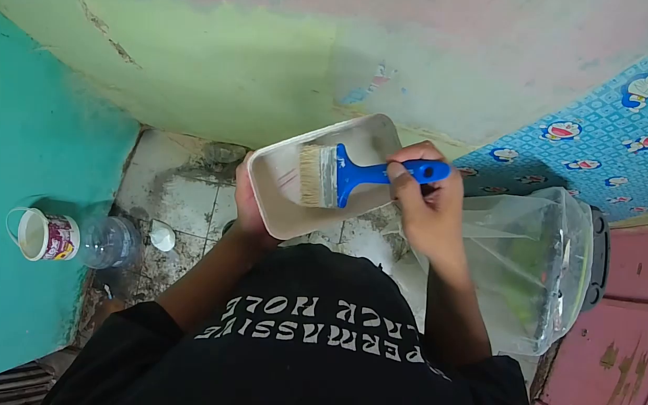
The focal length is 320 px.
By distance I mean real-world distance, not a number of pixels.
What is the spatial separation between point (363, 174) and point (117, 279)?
1.524 m

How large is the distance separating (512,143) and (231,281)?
0.756 m

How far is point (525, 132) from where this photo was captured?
663 mm

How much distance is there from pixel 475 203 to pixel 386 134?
0.601 m

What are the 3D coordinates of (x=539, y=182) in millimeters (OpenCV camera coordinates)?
(790, -47, 976)

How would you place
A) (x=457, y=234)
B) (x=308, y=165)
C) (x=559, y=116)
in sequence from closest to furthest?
(x=457, y=234)
(x=308, y=165)
(x=559, y=116)

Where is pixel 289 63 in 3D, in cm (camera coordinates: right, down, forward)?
(-6.7, -29.2, 63.0)

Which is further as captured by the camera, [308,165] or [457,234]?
[308,165]

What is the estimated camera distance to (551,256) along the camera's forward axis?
585mm

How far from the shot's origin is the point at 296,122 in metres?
1.015

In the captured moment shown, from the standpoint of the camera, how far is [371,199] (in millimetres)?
418

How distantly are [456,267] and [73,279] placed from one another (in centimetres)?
160.8

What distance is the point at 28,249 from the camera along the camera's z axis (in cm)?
76.9

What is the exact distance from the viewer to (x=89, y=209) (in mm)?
1167

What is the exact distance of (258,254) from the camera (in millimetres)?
431

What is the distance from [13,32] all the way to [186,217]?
1.117m

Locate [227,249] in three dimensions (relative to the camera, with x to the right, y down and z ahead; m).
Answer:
(-0.126, 0.064, 0.411)

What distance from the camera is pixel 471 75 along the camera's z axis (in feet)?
1.674

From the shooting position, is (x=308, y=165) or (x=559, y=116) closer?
(x=308, y=165)

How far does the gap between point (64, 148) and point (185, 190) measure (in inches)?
25.11

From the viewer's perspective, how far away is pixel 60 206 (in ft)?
3.468

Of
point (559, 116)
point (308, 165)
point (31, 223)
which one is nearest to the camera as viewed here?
point (308, 165)

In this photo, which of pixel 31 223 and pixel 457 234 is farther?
pixel 31 223
